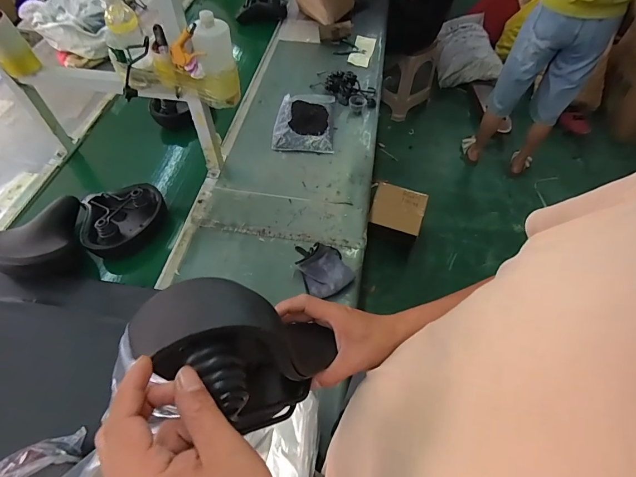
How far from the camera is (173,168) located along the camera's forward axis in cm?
117.1

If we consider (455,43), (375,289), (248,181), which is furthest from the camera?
(455,43)

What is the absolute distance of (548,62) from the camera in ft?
5.147

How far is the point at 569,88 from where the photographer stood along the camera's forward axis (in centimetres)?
166.6

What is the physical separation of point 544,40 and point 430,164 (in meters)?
0.784

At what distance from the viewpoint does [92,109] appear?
4.455 ft

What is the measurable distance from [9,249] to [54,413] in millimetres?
390

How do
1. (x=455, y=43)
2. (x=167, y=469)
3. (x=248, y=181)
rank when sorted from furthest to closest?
1. (x=455, y=43)
2. (x=248, y=181)
3. (x=167, y=469)

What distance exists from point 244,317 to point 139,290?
73.1 centimetres

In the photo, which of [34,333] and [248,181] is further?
[248,181]

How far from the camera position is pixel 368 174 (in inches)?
46.38

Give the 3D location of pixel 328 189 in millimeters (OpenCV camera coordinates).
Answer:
(33, -156, 1125)

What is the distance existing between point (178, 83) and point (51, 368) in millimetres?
748

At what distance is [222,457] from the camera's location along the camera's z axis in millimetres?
227

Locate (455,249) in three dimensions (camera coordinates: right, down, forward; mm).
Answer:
(700, 55, 1812)

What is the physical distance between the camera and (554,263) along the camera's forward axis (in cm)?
26.9

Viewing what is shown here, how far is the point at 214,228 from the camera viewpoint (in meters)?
1.035

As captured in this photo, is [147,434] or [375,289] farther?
[375,289]

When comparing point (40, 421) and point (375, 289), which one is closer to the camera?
point (40, 421)

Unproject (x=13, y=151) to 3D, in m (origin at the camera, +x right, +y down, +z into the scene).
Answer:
(-1.001, -0.285, 1.170)

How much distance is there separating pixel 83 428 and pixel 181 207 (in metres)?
0.871

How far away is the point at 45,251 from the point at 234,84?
0.632 metres

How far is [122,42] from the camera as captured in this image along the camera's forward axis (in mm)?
851
